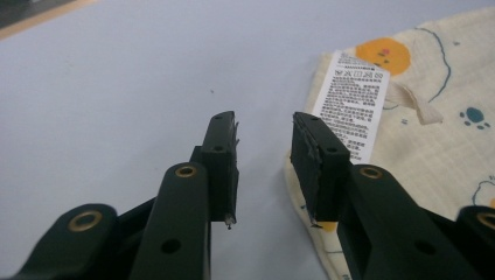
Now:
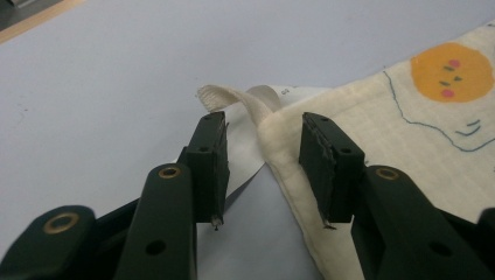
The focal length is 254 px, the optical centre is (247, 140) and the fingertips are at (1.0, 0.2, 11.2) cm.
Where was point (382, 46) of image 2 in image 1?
[338, 36]
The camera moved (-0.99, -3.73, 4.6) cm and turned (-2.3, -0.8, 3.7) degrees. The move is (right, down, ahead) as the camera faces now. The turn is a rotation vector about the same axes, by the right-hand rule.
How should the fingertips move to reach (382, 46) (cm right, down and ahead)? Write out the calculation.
Same point in image 1: (338, 36)
Lens distortion: small
Without the rotation = (338, 36) rotated by (2.3, 0.8, -3.7) degrees = (336, 17)
Disparity in x = 336 - 382 = -46 px
Pixels from centre = 336 - 247 = 89 px
Depth = (focal length * move right - pixels from centre * move ahead) / disparity = (254 * (-0.99) - 89 * 4.6) / (-46) = (-251.46 - 409.4) / (-46) = -660.86 / (-46) = 14.4 cm
Right of the camera = (x - centre x) * depth / focal length = (382 - 247) * 14.4 / 254 = 7.7 cm
Down from the camera = (y - centre y) * depth / focal length = (46 - 140) * 14.4 / 254 = -5.3 cm
Offset = (right, down, depth) - fingertips = (7.7, -5.3, 14.4) - (1.0, 0.2, 11.2) = (6.7, -5.5, 3.2) cm
Between the fingers? no
